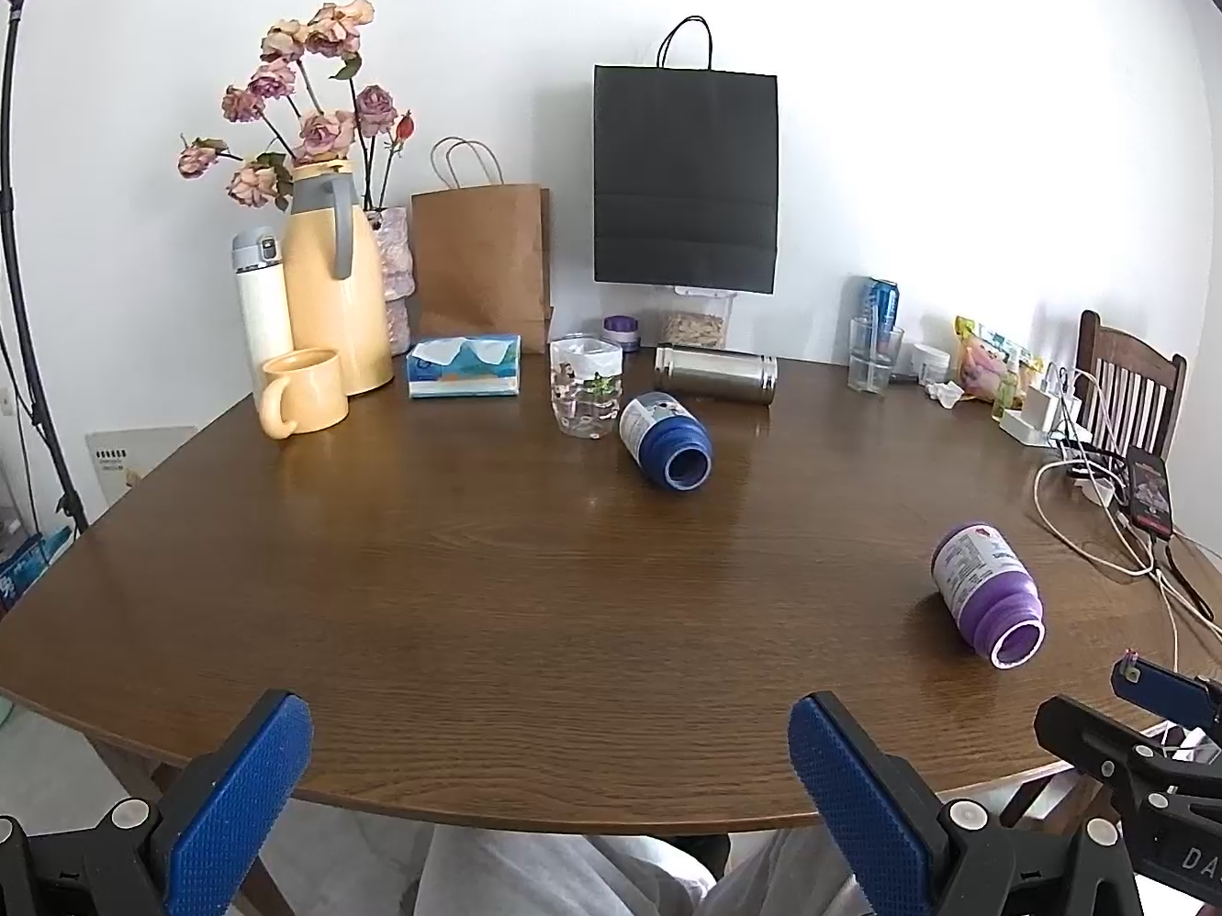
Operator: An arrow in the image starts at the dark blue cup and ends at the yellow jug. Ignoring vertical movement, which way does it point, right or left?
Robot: left
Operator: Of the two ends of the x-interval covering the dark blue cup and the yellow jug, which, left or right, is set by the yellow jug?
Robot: left
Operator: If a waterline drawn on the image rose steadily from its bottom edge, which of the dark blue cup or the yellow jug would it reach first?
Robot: the dark blue cup
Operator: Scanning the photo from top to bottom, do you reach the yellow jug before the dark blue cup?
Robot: yes
